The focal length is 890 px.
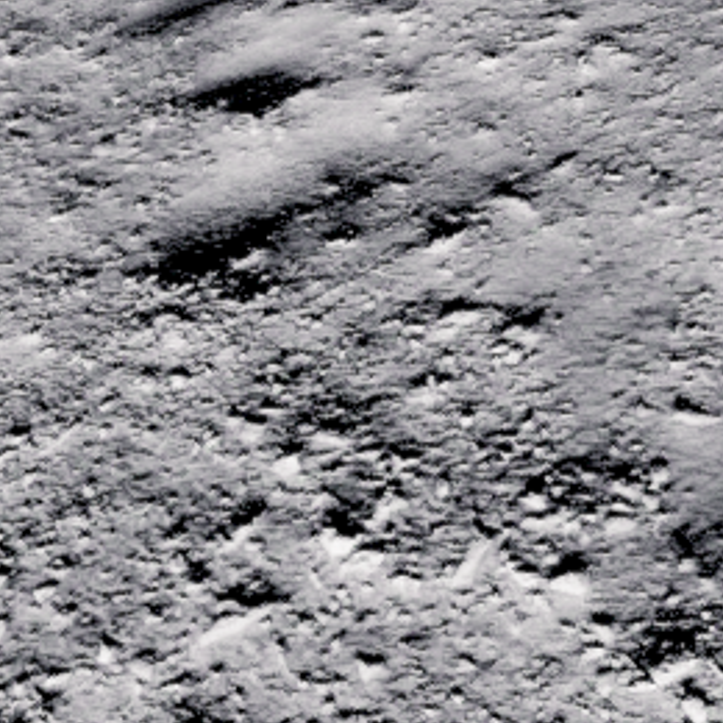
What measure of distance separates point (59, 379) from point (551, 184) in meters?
1.75

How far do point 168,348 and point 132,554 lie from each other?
762 mm

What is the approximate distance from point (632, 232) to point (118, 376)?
1664mm

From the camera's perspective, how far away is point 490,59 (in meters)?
3.46

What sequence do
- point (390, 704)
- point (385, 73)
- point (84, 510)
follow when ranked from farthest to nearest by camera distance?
point (385, 73)
point (84, 510)
point (390, 704)

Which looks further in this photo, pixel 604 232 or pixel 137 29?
pixel 137 29

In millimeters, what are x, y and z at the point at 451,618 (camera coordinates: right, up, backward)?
(188, -540, -2028)

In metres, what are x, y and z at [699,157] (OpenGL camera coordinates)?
(1.01, 0.63, -2.70)

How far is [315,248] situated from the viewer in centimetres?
303

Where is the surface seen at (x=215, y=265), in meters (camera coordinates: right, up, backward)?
(-0.53, 0.36, -3.14)

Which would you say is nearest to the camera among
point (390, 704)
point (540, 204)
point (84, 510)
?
point (390, 704)

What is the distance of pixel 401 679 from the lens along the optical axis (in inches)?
77.6

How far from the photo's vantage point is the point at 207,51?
14.0 feet

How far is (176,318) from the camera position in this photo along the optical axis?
302 centimetres

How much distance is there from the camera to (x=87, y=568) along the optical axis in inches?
95.1

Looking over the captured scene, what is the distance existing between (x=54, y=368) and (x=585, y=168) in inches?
74.6

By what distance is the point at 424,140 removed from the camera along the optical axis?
325 cm

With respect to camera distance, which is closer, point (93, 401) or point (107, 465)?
point (107, 465)

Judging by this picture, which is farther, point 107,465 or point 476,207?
point 476,207

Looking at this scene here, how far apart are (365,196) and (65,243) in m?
1.28

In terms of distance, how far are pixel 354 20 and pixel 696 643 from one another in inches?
123

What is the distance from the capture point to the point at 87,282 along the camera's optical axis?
3.29 m

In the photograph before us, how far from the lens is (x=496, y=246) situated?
108 inches
